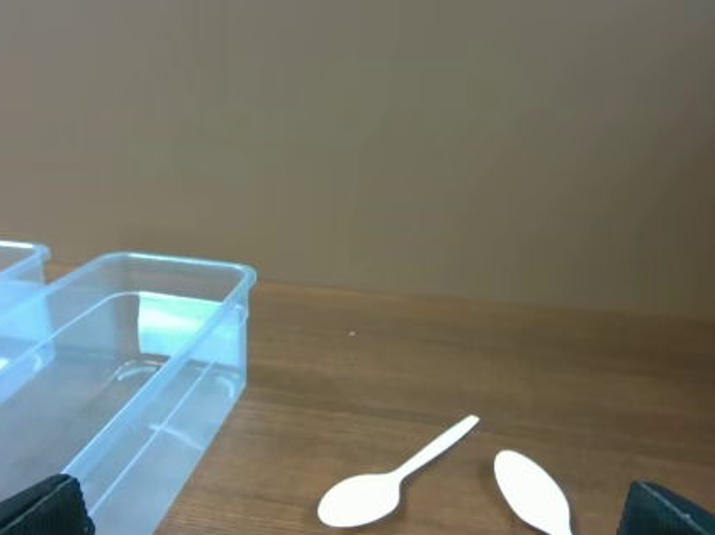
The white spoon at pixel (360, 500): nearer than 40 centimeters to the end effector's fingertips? yes
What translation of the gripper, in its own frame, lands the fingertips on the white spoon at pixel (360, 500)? right: 0.3 centimeters, then down: 17.8 centimeters, then forward: 18.5 centimeters
